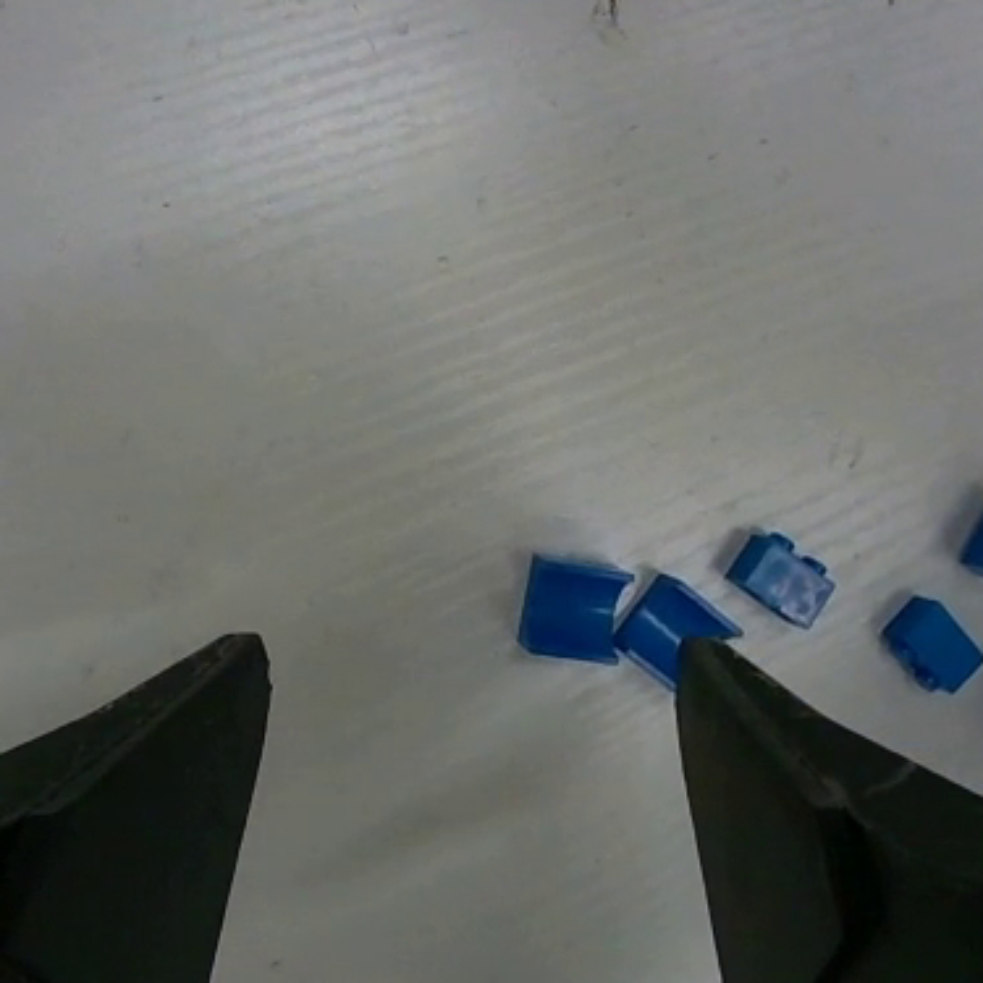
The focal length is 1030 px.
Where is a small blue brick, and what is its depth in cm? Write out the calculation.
Pixel: (924, 635)
Edge pixels: (899, 613), (966, 680)
Span in pixels = √((966 - 899)² + (680 - 613)²) = 95 px
True span ≈ 1.8 cm
Depth = focal length × true span / span in pixels = 1030 × 1.8 / 95 = 19.5 cm
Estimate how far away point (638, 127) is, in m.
0.172
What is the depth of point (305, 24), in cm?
15.8
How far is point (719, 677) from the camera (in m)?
0.125
